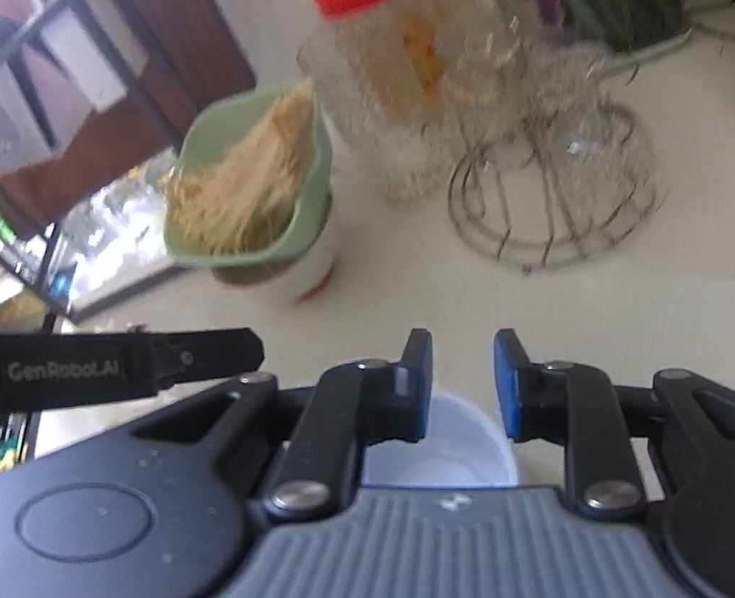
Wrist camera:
Point to the bluish-white bowl. (444, 444)
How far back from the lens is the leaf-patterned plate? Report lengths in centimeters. No leaf-patterned plate in view
